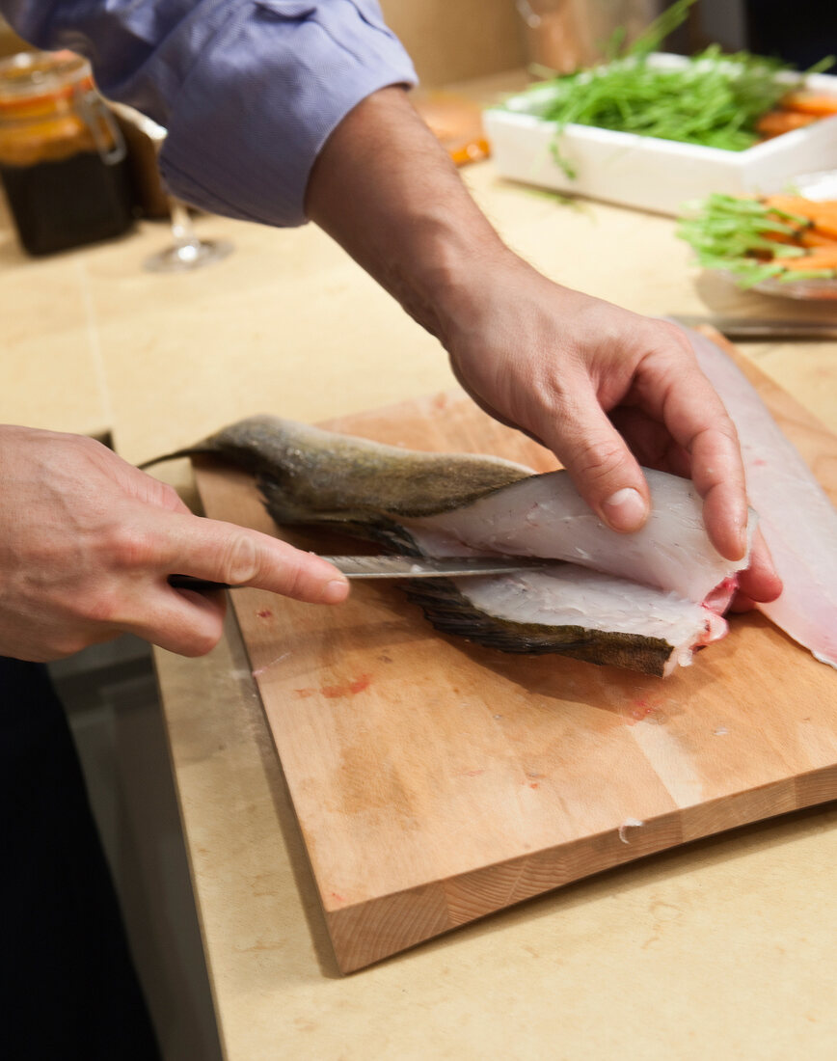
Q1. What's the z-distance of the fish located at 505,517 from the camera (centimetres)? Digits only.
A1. 74.2

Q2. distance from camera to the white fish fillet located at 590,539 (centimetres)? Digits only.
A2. 72.3

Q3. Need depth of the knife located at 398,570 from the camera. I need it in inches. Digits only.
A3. 29.3

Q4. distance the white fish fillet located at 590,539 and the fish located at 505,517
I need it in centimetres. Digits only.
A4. 4.5

